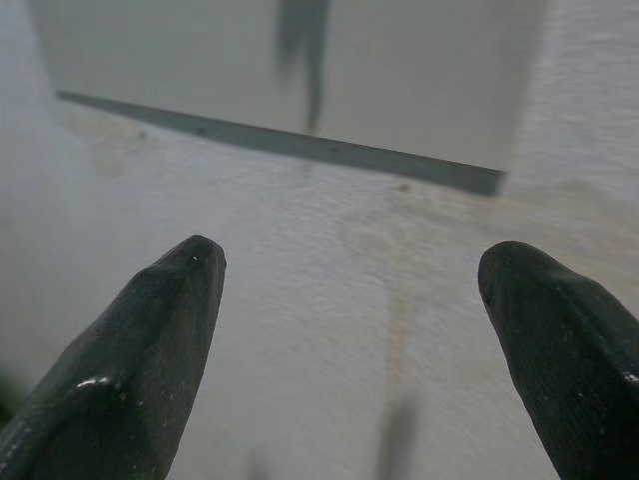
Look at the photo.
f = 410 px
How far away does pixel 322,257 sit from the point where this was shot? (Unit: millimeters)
192 millimeters
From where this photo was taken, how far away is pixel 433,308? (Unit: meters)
0.170 meters
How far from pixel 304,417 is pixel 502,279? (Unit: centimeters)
19.2 centimeters
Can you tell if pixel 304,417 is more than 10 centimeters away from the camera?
yes
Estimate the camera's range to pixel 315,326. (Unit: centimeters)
21.2 centimeters
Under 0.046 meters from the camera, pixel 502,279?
no
